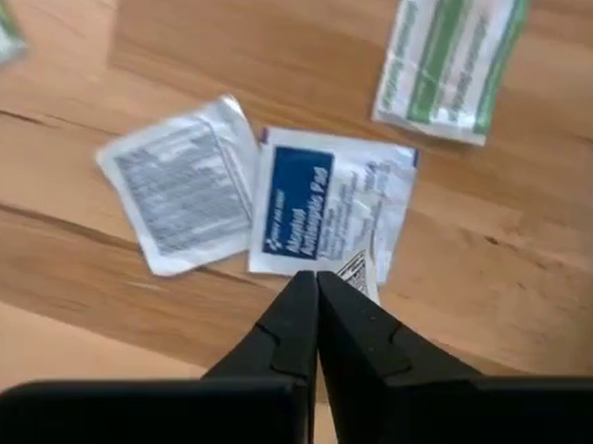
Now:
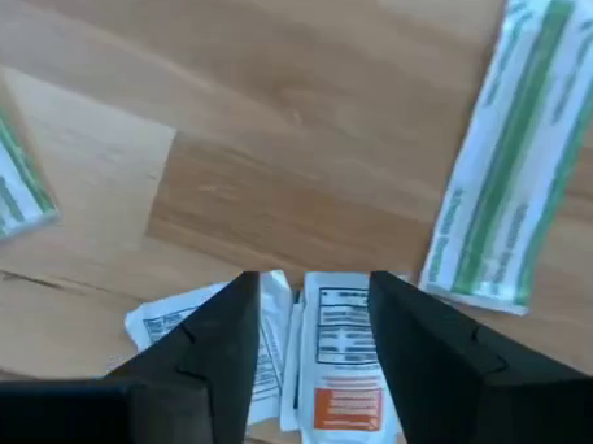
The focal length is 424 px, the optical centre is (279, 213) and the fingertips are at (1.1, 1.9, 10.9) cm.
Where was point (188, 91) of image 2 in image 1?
out of view
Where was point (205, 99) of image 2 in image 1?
out of view
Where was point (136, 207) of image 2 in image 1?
[96, 37]
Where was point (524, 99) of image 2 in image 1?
out of view
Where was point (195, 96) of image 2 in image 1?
out of view
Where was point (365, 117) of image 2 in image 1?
out of view
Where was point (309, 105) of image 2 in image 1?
out of view
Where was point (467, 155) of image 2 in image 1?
out of view
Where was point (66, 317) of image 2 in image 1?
[46, 152]
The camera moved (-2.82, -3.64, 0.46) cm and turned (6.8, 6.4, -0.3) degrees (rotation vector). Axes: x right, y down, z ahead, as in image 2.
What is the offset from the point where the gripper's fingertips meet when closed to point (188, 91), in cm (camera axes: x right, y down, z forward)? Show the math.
Same point in image 1: out of view, so can't triangulate
Estimated depth ≈ 11.2 cm
Right of the camera = (x - centre x) · depth / focal length = (188 - 279) · 11.2 / 424 = -2.4 cm
Down from the camera = (y - centre y) · depth / focal length = (91 - 213) · 11.2 / 424 = -3.2 cm
From the fingertips = (right, down, depth) - fingertips = (-2.4, -3.2, 11.2) - (1.1, 1.9, 10.9) = (-3.5, -5.1, 0.3) cm
Between the fingers? no
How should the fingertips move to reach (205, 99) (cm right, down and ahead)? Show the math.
Same point in image 1: out of view, so can't triangulate
Estimated depth ≈ 11.3 cm
Right of the camera = (x - centre x) · depth / focal length = (205 - 279) · 11.3 / 424 = -2.0 cm
Down from the camera = (y - centre y) · depth / focal length = (99 - 213) · 11.3 / 424 = -3.0 cm
From the fingertips = (right, down, depth) - fingertips = (-2.0, -3.0, 11.3) - (1.1, 1.9, 10.9) = (-3.1, -4.9, 0.4) cm
Between the fingers? no
